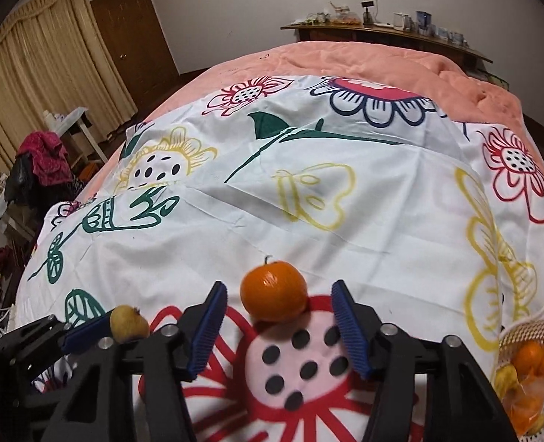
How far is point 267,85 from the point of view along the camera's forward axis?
44.1cm

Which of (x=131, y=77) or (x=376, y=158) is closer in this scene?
(x=376, y=158)

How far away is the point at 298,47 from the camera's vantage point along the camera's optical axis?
845 millimetres

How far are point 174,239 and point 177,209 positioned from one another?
0.04 meters

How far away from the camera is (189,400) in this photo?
10.6cm

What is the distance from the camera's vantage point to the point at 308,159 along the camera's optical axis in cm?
20.0

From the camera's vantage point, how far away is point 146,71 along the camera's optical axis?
8.296 ft

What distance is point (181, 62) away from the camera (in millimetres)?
2909

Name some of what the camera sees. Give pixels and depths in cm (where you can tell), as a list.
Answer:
- orange (274, 292): 12.0 cm
- wooden shelf (386, 30)
- pink quilt (356, 58): 56.3 cm
- white flowered sheet (319, 211): 16.6 cm
- small table (73, 120)

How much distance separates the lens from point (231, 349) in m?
0.13

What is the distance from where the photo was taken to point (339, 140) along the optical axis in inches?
8.19

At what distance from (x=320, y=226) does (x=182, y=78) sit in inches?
163.71

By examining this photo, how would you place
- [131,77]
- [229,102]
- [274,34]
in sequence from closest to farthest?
[229,102] < [274,34] < [131,77]

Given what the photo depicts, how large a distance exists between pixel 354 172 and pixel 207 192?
125 millimetres

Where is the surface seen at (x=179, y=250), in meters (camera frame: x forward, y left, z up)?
(0.168, 0.072, -0.023)

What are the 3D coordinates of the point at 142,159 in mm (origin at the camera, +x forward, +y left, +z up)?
(420, 275, 131)

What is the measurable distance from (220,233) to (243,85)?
1.526 ft

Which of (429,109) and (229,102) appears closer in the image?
(429,109)
